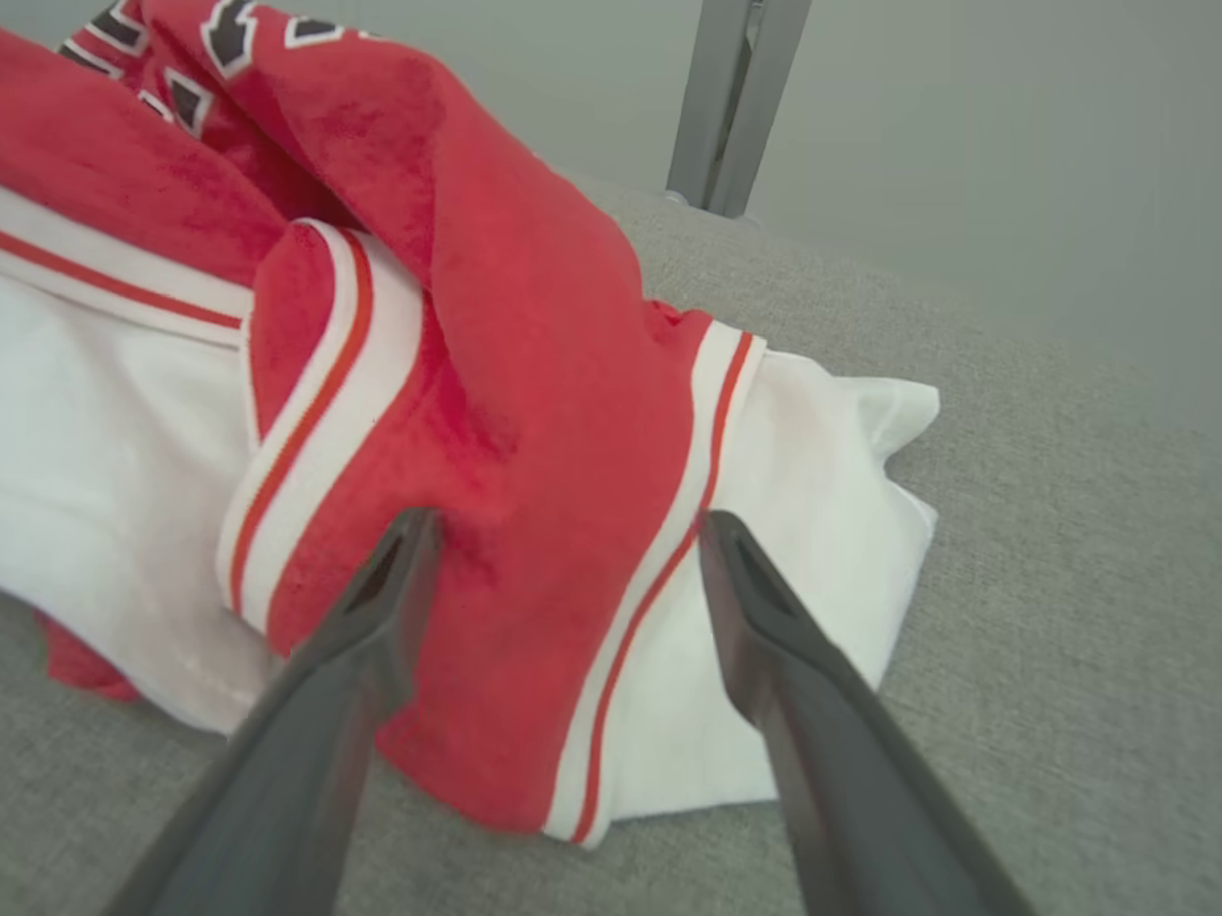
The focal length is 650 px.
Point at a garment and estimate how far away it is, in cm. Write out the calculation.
Location: (141, 380)
Endpoints: (119, 668), (461, 87)
Apparent size = sqrt((461 - 119)^2 + (668 - 87)^2) = 674 px
Real size: about 12.3 cm
Depth = focal length * real size / apparent size = 650 * 12.3 / 674 = 11.9 cm
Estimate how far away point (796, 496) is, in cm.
15.2
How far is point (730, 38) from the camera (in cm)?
50.5
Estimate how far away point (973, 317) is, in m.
0.27
